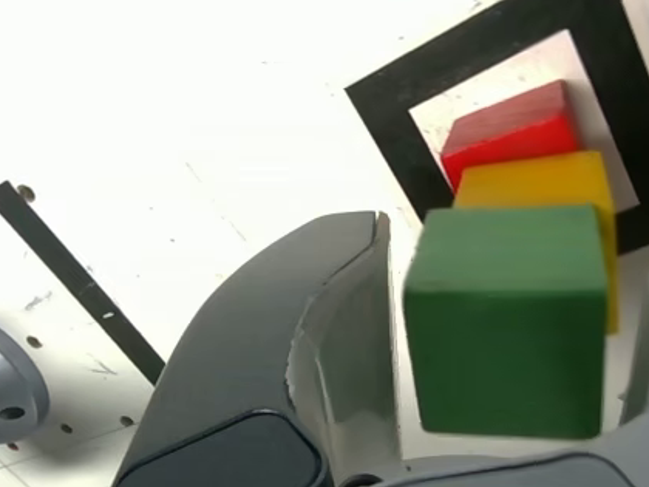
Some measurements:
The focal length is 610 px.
What is the distance between the camera and the red cube near [512, 135]? Answer in a sentence.
Answer: Along the camera's viewing axis, the red cube near [512, 135] is 7.0 in out.
What is the distance between the camera and the yellow cube near [535, 181]? Answer in a sentence.
Answer: Along the camera's viewing axis, the yellow cube near [535, 181] is 6.3 in out.
What is the distance between the camera and point [81, 160]? Answer in a sentence.
Answer: Along the camera's viewing axis, point [81, 160] is 11.2 in out.
What is the distance between the camera and point [82, 309]? Answer in a sentence.
Answer: Along the camera's viewing axis, point [82, 309] is 13.1 in out.
What is the distance between the camera and point [121, 328]? Answer in a sentence.
Answer: Along the camera's viewing axis, point [121, 328] is 13.1 in out.
What is the distance between the camera and point [507, 133]? Answer in a sentence.
Answer: Along the camera's viewing axis, point [507, 133] is 7.0 in out.
Let me know the depth of point [20, 348]. Answer in a sentence.
Answer: The z-distance from the camera to point [20, 348] is 14.3 in.
I want to know how far point [445, 101] is from the camera. Answer in a sentence.
Answer: From the look of it, point [445, 101] is 8.7 in from the camera.
